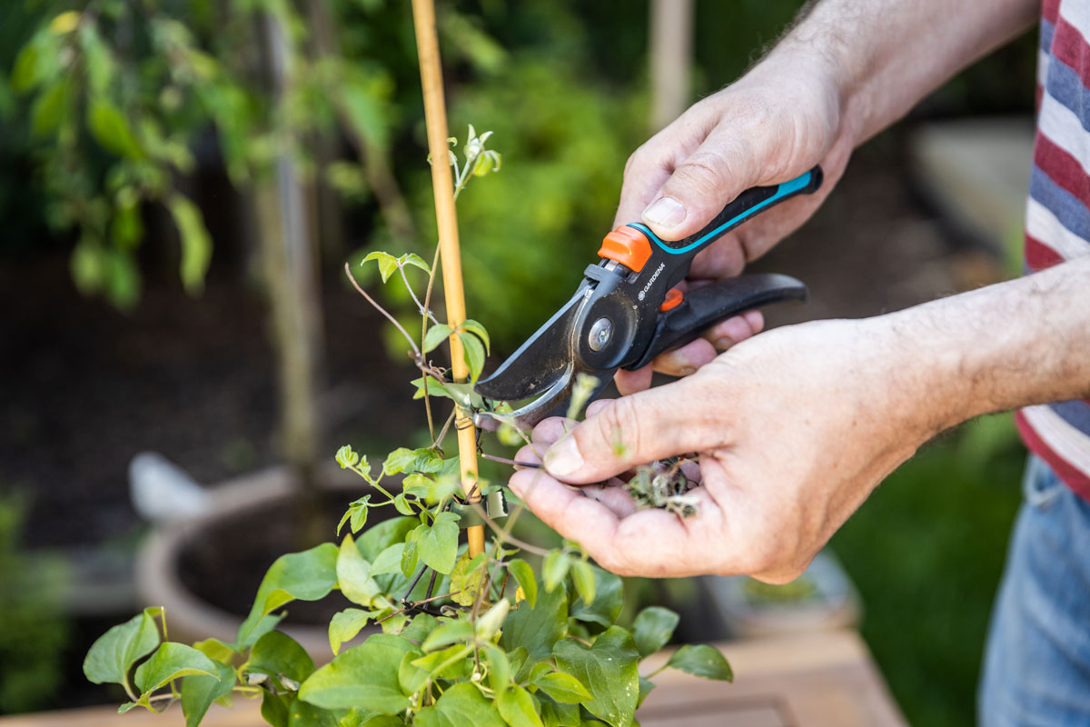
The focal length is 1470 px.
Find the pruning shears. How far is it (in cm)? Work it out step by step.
Location: (636, 311)
Endpoints: (479, 415), (818, 186)
Apparent size = √((818 - 479)² + (415 - 186)²) = 409 px
Physical size ≈ 20.8 cm
Depth = focal length × physical size / apparent size = 1470 × 20.8 / 409 = 74.8 cm
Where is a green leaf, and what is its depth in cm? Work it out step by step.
Location: (361, 678)
Endpoints: (301, 699), (413, 648)
Apparent size = √((413 - 301)² + (699 - 648)²) = 123 px
Physical size ≈ 5.3 cm
Depth = focal length × physical size / apparent size = 1470 × 5.3 / 123 = 63.3 cm
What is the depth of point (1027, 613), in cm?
98.5
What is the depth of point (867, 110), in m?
0.875
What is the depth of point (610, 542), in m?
0.677
